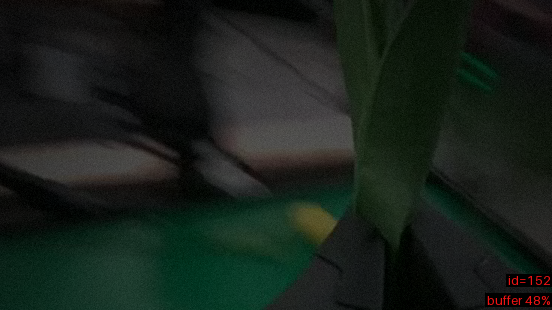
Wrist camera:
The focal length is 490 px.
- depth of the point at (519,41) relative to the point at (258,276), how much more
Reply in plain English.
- The point at (519,41) sits 241.8 cm further back.
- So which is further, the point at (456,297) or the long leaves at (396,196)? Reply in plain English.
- That's the long leaves at (396,196).
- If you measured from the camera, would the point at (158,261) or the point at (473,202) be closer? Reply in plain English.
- The point at (158,261) is closer to the camera.
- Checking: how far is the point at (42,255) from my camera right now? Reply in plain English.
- Roughly 51.0 cm.
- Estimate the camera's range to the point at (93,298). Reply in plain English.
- I'd estimate 46.8 cm.
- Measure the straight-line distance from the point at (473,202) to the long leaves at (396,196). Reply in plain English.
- I'd say 60.4 cm.
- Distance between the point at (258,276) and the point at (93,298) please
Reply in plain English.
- I'd say 15.4 cm.
